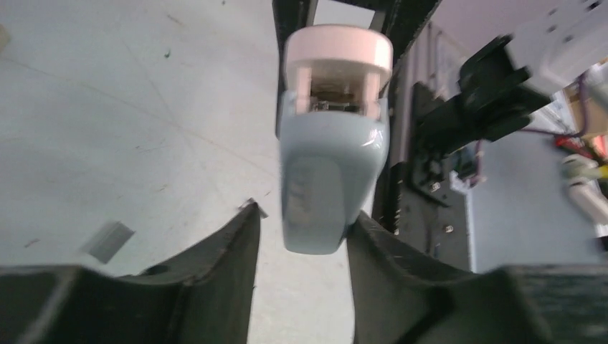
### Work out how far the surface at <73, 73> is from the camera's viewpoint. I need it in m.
~0.237 metres.

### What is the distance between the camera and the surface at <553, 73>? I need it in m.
~0.287 metres.

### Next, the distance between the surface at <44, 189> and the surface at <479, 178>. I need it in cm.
~49.9 centimetres.

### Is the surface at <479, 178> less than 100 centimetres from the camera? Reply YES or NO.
YES.

